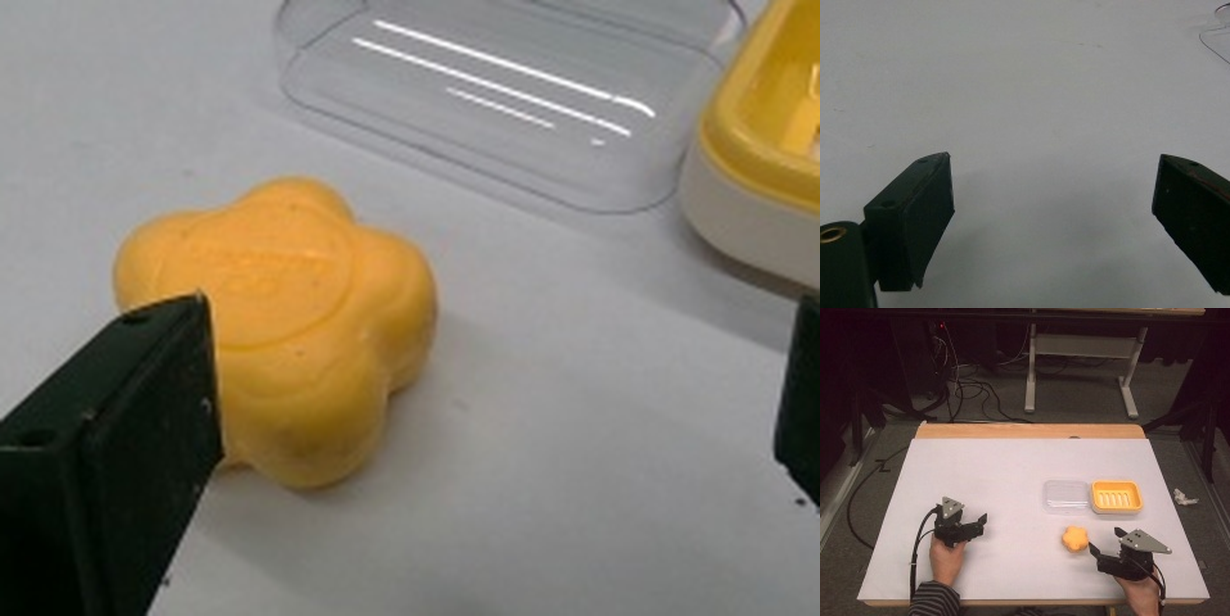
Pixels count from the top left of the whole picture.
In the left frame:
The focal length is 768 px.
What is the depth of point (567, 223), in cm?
20.0
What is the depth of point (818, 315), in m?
0.088
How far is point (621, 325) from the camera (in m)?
0.178
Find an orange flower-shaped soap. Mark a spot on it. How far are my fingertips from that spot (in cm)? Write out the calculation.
Where the fingertips would meet: pixel (491, 354), depth ≈ 11.2 cm
Orange flower-shaped soap: pixel (286, 319), depth ≈ 13.4 cm
Forward = object depth - fingertip depth = 13.4 - 11.2 = 2.2 cm
Right of the fingertips ≈ -3.4 cm
Down from the fingertips ≈ -0.5 cm
Total distance = √(forward² + right² + down²) = √(2.2² + (-3.4)² + (-0.5)²) = 4.1 cm
